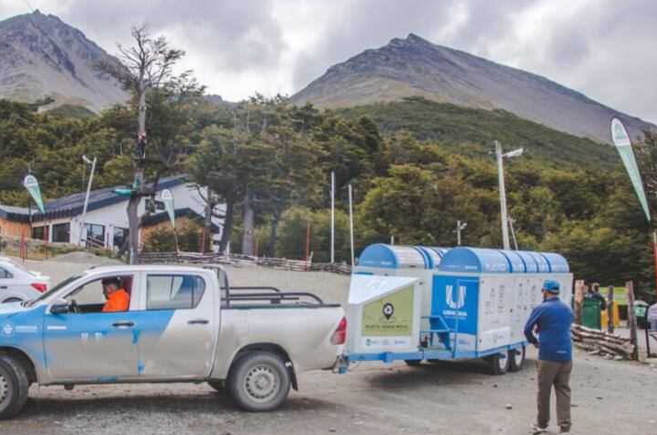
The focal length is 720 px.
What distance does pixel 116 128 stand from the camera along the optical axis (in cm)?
4630

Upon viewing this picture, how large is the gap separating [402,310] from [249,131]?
136 ft

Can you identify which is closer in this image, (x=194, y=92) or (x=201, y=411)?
(x=201, y=411)

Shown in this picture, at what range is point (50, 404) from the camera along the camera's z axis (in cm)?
872

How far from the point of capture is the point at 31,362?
25.9 feet

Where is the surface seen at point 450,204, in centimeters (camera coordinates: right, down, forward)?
(923, -99, 5540)

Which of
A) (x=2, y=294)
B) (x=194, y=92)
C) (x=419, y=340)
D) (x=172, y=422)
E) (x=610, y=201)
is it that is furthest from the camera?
(x=610, y=201)

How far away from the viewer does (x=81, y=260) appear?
3917 cm

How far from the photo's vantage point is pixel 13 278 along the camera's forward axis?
16.6 meters

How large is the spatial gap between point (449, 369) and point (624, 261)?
3622cm

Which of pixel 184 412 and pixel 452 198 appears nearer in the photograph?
pixel 184 412

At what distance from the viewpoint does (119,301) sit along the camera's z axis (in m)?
8.41

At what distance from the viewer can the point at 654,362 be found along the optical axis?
17.8 m

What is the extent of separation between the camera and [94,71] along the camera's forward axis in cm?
4197

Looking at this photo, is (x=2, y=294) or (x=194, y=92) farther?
(x=194, y=92)

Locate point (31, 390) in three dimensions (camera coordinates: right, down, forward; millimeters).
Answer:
(-4024, 2343, 9561)

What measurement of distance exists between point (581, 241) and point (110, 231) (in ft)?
114

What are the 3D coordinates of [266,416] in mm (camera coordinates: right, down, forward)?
(-759, 2436, 8777)

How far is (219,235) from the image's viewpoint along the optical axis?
6026 cm

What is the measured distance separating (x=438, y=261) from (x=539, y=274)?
3321mm

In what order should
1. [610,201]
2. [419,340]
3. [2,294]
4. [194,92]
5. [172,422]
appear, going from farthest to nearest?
1. [610,201]
2. [194,92]
3. [2,294]
4. [419,340]
5. [172,422]

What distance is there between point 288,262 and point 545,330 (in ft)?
122

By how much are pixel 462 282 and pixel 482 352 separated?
126cm
